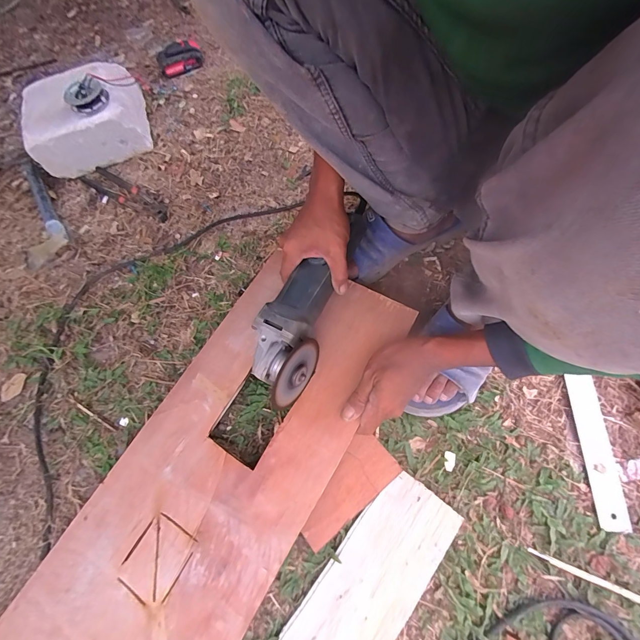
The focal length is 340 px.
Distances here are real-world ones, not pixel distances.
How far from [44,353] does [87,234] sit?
243 mm

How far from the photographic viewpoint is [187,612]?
0.382 metres

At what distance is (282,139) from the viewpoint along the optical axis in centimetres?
70.9

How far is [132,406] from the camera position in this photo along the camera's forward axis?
0.505 m

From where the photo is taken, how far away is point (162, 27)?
37.53 inches

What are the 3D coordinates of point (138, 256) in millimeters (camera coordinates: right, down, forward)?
(-321, -113, 605)

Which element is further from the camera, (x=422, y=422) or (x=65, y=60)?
(x=65, y=60)

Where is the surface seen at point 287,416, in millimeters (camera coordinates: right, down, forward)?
(-42, 126, 451)

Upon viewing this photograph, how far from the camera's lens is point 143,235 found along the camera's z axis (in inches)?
24.71

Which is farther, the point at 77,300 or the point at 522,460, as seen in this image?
the point at 77,300

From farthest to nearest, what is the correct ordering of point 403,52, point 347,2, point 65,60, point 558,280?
point 65,60, point 403,52, point 347,2, point 558,280

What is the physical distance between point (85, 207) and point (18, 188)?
20.1cm

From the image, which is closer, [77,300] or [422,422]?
[422,422]

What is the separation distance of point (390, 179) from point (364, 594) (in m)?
0.505

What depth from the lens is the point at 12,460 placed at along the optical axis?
0.481m

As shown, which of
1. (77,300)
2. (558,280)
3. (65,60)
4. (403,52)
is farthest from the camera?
(65,60)

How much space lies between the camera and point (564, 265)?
0.391 feet

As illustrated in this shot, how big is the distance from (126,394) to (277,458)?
0.254 meters

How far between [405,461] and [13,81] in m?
1.300

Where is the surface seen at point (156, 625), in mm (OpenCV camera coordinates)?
(-178, 333, 383)

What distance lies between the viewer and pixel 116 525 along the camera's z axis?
1.399 ft

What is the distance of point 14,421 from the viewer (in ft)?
1.639

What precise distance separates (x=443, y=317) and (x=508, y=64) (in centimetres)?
33.0
